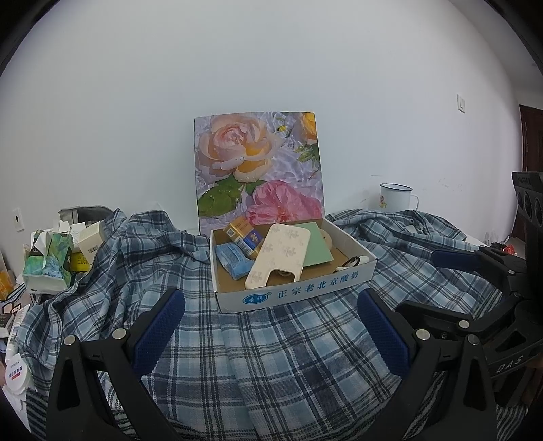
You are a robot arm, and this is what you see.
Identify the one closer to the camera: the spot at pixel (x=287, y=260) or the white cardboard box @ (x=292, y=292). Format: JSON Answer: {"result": "white cardboard box @ (x=292, y=292)"}
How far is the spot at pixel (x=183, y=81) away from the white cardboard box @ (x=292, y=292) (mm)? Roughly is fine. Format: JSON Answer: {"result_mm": 548}
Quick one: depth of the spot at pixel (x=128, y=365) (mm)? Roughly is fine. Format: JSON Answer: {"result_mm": 44}
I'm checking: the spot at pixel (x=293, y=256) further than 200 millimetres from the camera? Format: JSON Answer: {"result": true}
